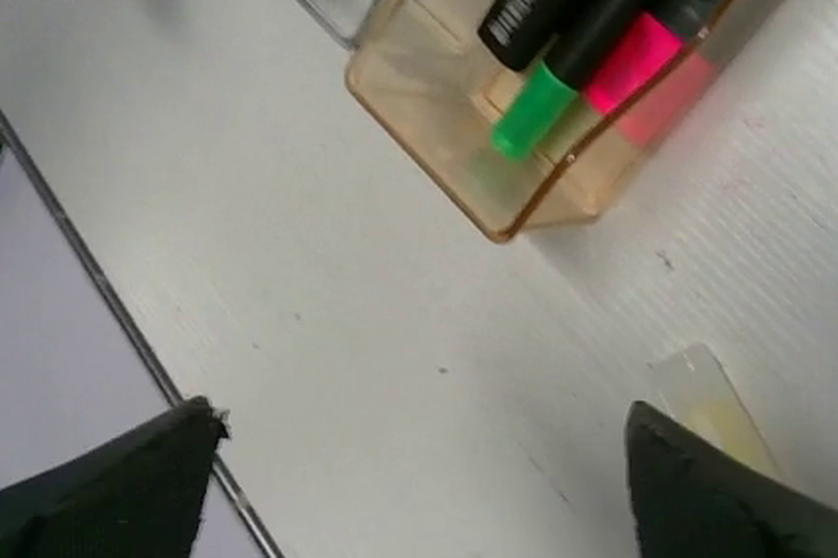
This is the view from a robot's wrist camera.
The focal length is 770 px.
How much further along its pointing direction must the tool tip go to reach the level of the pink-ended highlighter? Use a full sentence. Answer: The along-axis distance from the fingertips to the pink-ended highlighter works out to 13.6 centimetres.
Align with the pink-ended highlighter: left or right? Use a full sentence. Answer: In the photo, the pink-ended highlighter is found to the right of the gripper.
